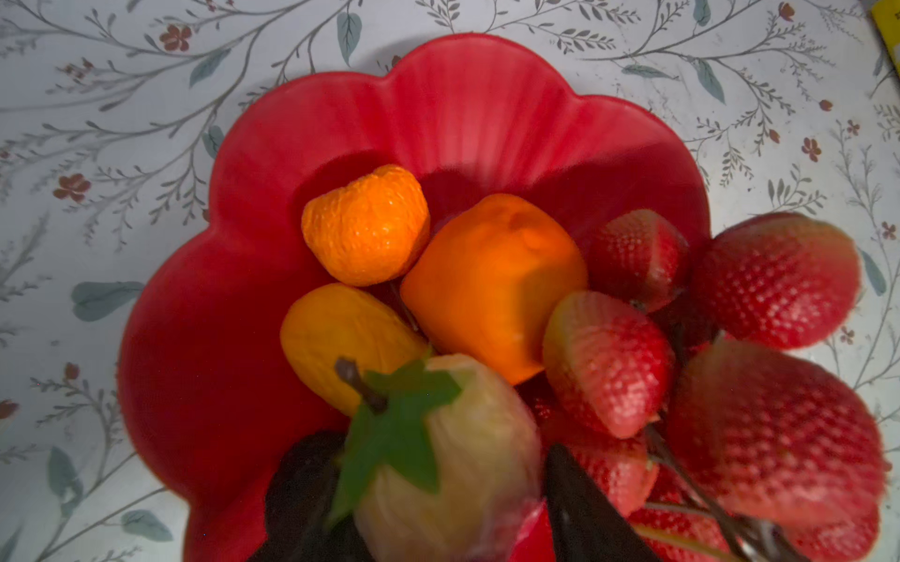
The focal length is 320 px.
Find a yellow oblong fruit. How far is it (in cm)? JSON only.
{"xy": [341, 336], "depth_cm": 12.1}
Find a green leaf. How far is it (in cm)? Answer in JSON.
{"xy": [405, 439], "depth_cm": 7.2}
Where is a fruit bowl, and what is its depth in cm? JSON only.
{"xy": [462, 106], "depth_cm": 15.3}
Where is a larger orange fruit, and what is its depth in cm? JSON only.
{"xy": [491, 282], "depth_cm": 10.8}
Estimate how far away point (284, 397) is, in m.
0.135
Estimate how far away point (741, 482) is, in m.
0.065
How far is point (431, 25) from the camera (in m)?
0.195
